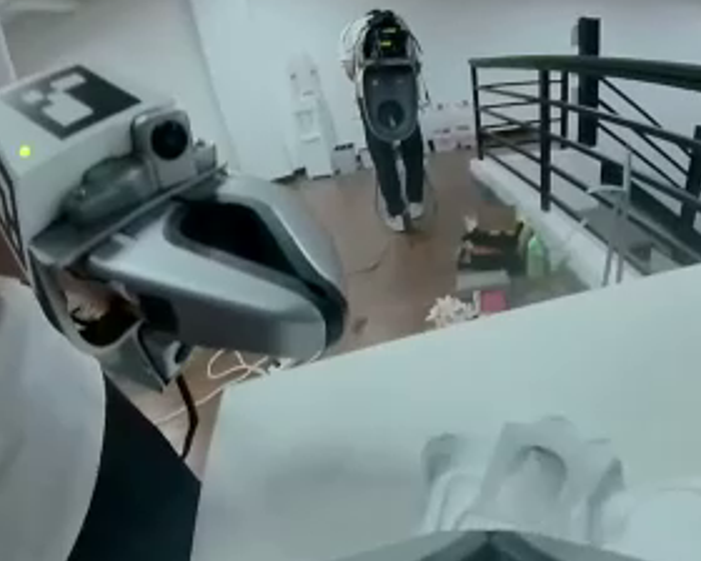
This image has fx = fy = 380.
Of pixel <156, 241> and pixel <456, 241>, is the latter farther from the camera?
Yes
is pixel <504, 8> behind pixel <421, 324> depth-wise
Yes
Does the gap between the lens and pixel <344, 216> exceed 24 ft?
No
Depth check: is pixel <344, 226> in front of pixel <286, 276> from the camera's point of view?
No
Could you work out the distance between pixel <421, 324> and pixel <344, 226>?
Around 4.6 ft
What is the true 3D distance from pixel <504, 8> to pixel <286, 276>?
Around 15.2 ft
